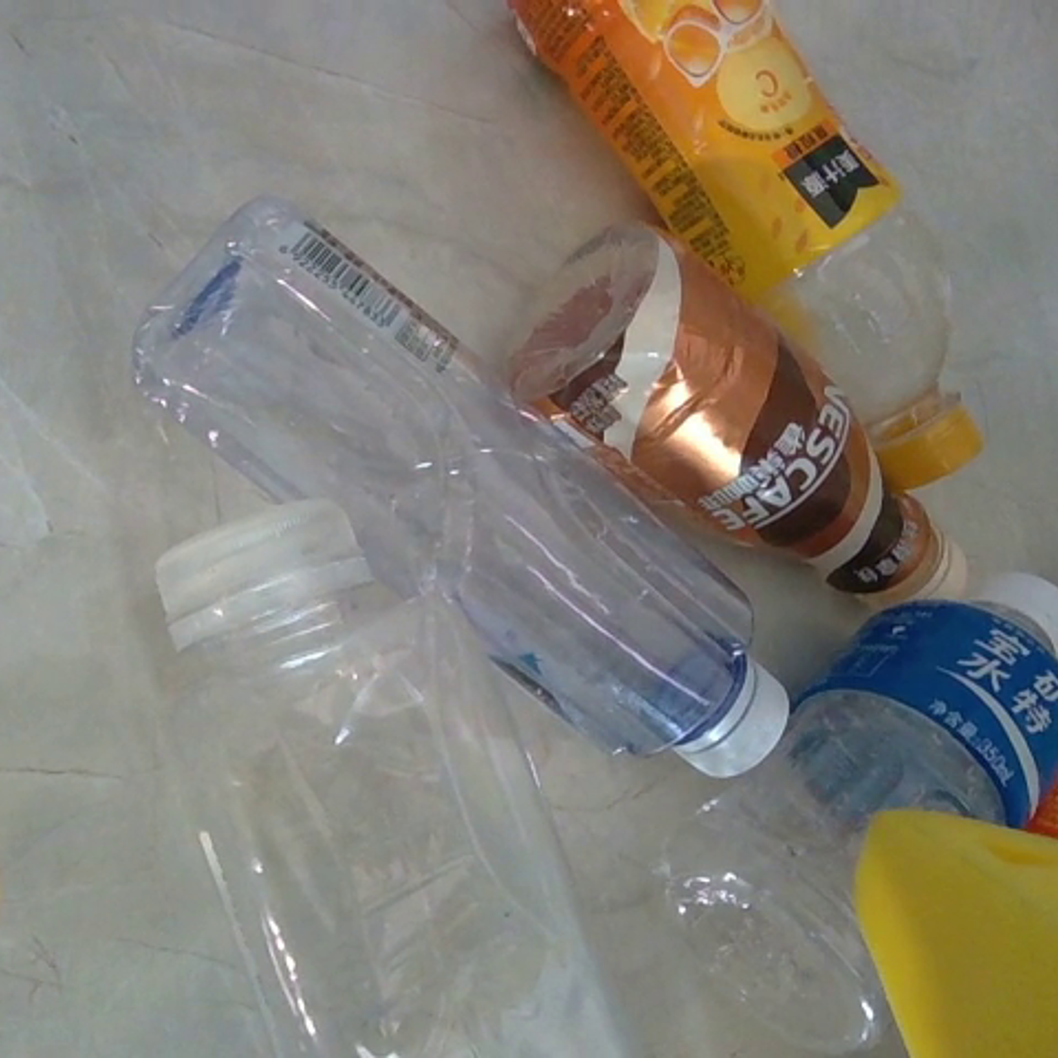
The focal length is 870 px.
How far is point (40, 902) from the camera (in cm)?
18.6
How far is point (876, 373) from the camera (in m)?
0.259
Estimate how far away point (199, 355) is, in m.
0.177
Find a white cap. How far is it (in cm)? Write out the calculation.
Position in the image: (748, 732)
Opposite edges: (703, 772), (780, 681)
Span in the image = sqrt((780 - 703)^2 + (772 - 681)^2) = 119 px
Real span: about 3.1 cm
Distance from the camera = focal length * real span / span in the image = 870 * 3.1 / 119 = 22.7 cm
